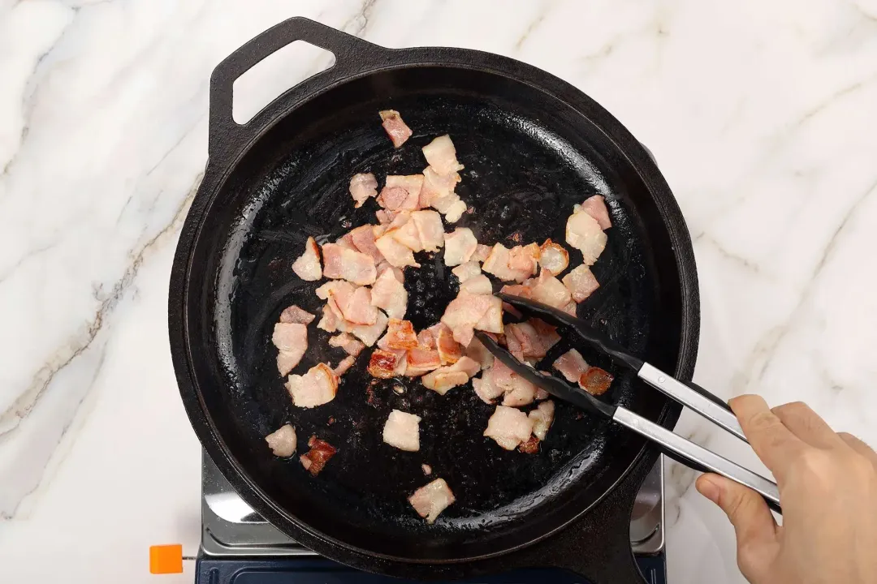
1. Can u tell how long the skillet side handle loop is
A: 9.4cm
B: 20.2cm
A
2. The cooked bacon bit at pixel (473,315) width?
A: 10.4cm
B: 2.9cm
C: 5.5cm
B
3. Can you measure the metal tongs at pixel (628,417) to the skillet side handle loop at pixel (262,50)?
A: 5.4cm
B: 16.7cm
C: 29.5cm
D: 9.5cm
C
